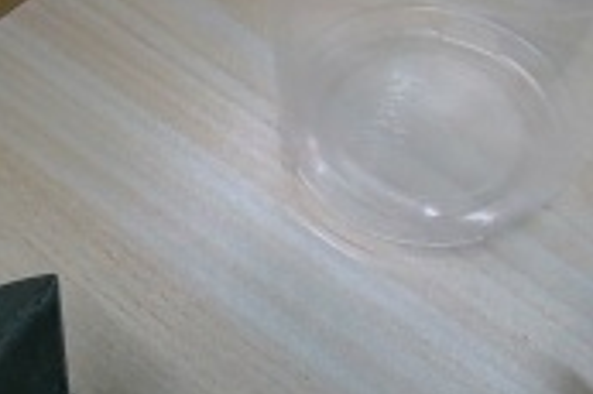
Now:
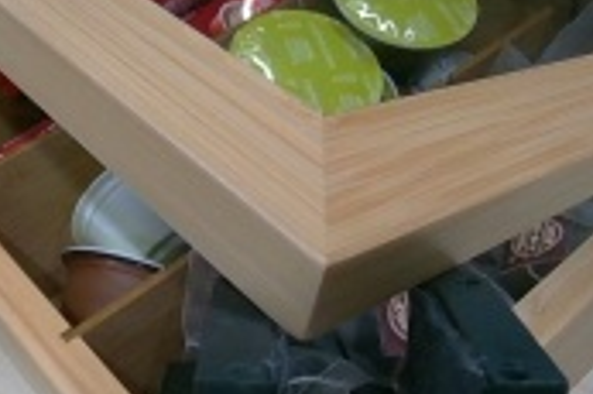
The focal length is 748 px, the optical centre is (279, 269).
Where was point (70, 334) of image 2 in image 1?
out of view
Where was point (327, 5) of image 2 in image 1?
out of view
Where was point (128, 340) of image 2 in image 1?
out of view
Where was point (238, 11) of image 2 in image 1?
out of view
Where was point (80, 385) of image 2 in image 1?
out of view
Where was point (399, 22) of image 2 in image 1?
out of view
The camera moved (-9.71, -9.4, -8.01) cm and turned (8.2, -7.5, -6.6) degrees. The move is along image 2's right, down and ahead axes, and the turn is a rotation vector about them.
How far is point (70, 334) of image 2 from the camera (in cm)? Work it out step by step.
In image 1: out of view, so can't triangulate
Estimated depth: about 18.2 cm
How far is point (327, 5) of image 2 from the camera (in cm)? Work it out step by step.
In image 1: out of view, so can't triangulate
Estimated depth: about 27.0 cm
